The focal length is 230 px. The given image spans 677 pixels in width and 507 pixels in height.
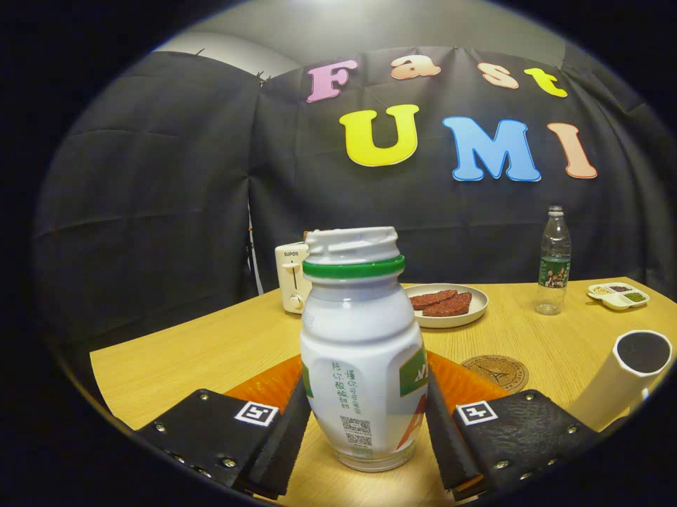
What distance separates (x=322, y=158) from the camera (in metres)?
0.80

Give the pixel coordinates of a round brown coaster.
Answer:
[496, 372]

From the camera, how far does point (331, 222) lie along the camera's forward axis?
31.84 inches

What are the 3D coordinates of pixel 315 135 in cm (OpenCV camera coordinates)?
(-10.8, -53.3, 80.3)

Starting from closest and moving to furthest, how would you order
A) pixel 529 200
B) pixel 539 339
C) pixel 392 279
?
pixel 392 279, pixel 539 339, pixel 529 200

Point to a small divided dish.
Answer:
(618, 295)

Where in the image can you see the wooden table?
(196, 351)

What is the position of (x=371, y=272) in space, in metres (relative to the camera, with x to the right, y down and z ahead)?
(0.011, 0.007, 0.077)

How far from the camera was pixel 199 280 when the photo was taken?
78.3cm

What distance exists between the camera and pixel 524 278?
0.55 meters

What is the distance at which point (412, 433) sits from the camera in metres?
0.08

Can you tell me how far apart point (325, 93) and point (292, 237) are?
0.73 meters

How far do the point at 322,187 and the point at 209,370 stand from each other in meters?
0.73

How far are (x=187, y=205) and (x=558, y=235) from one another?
1.07 m

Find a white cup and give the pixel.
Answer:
(623, 377)

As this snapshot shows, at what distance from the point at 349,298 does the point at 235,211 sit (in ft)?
3.14

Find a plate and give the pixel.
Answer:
(479, 304)

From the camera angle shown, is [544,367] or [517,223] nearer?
[544,367]

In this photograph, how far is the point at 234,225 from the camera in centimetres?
89.9

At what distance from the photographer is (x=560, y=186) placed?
45.3 centimetres

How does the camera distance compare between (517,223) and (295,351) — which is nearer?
(295,351)

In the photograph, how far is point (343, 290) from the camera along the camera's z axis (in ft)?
0.26

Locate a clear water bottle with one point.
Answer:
(554, 261)
